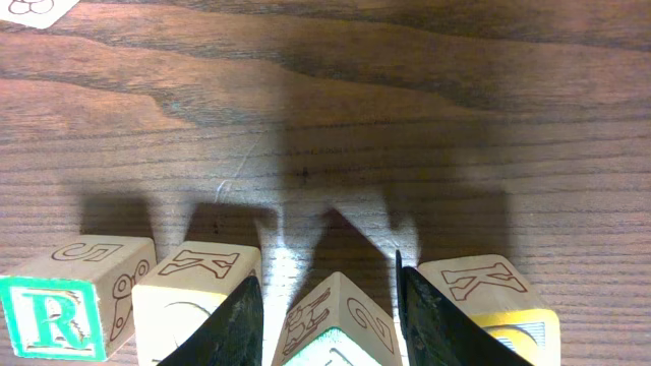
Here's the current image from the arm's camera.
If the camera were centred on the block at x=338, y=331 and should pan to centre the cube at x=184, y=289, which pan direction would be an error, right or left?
Right
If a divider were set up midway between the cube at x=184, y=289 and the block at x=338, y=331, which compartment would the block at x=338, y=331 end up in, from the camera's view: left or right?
Right
